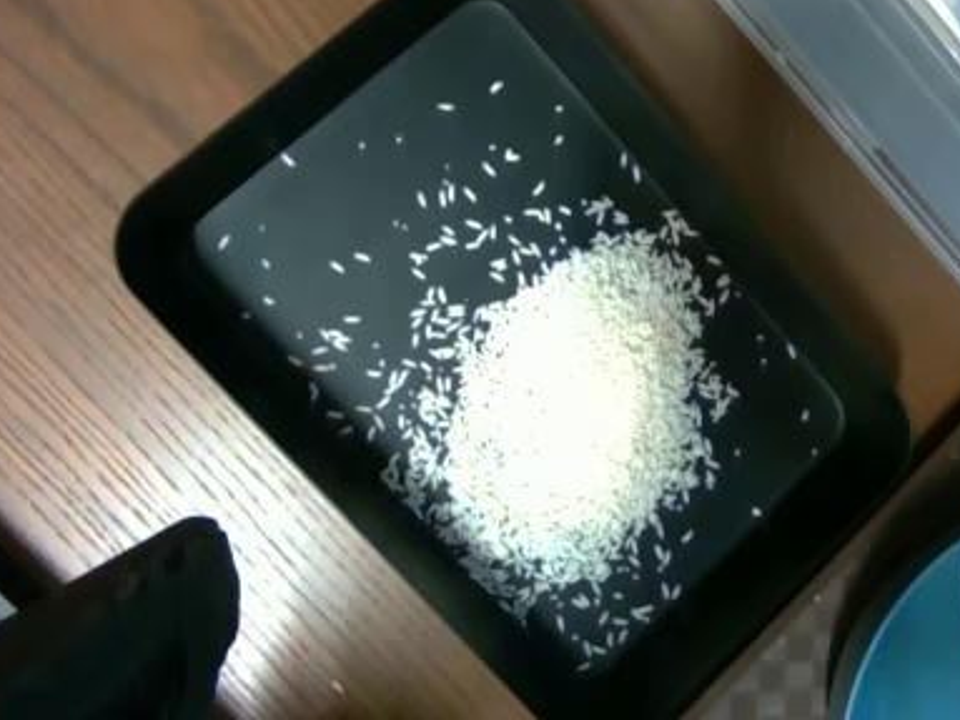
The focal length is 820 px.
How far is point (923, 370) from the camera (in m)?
0.37
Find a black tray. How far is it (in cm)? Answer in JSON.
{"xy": [292, 194], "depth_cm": 32.6}
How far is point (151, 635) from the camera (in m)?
0.08
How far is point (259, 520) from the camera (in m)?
0.32
